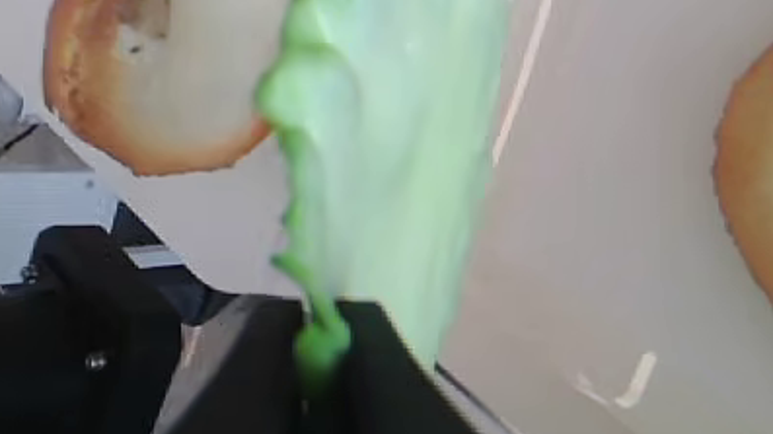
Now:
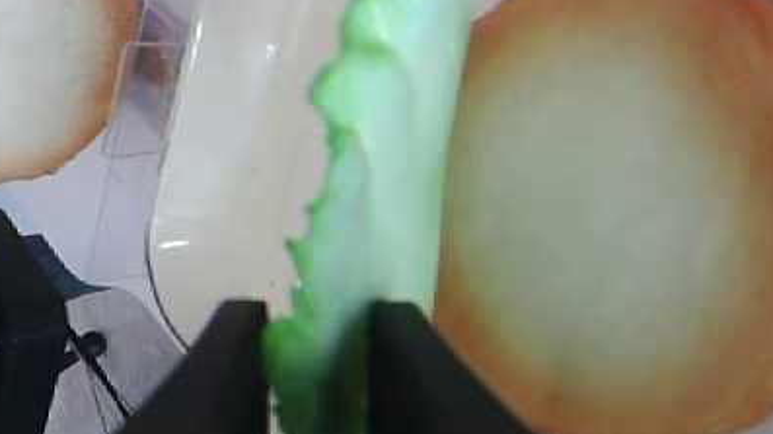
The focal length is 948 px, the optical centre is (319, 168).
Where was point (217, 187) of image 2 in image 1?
hidden
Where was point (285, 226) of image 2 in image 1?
[494, 215]
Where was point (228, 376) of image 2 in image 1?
on the gripper
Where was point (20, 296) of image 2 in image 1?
[134, 310]
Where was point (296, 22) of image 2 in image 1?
[519, 11]
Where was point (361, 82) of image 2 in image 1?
moved
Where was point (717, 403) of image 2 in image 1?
out of view
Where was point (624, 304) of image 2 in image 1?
out of view
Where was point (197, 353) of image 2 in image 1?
on the gripper
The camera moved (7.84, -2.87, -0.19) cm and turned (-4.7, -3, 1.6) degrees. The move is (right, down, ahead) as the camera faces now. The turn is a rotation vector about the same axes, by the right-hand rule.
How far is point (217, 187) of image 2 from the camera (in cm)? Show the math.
Same point in image 1: hidden, so can't triangulate
Depth by eye ≈ 29.6 cm
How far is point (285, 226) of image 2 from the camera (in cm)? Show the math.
Same point in image 1: (494, 215)
Lens distortion: small
With the camera's turn undone = (494, 215) rotated by (4.7, 3, -1.6) degrees = (546, 132)
Shift in x = 546 - 285 = 261 px
Pixels from centre = 546 - 319 = 227 px
Depth = (focal length * move right - pixels from centre * move ahead) / shift = (948 * 7.84 - 227 * (-0.19)) / 261 = (7432.32 - (-43.13)) / 261 = 7475.45 / 261 = 28.6 cm
